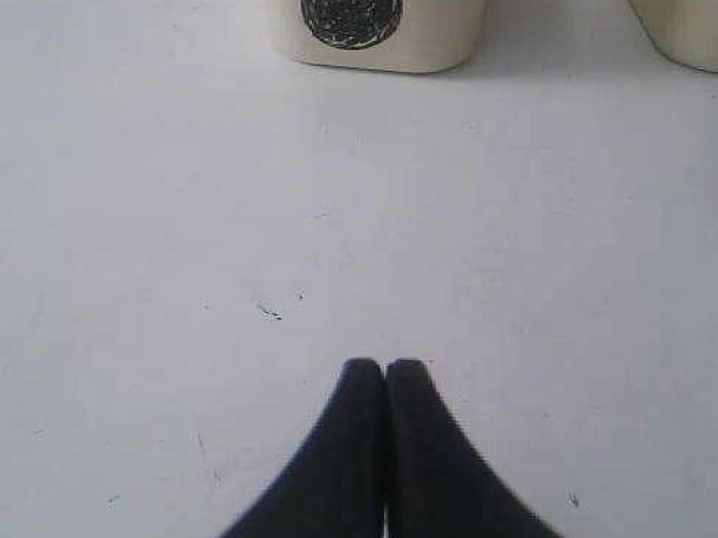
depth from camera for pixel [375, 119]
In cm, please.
I'd estimate 45.7 centimetres.
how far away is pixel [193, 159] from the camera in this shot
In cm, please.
The depth is 42.3 centimetres.
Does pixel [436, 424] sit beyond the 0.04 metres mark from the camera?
yes
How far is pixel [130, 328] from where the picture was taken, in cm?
The depth is 32.4 centimetres.
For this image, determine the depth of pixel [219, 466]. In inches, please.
Somewhere near 10.8 inches.
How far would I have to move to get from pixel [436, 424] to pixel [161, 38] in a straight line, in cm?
They're about 51.0 centimetres apart.
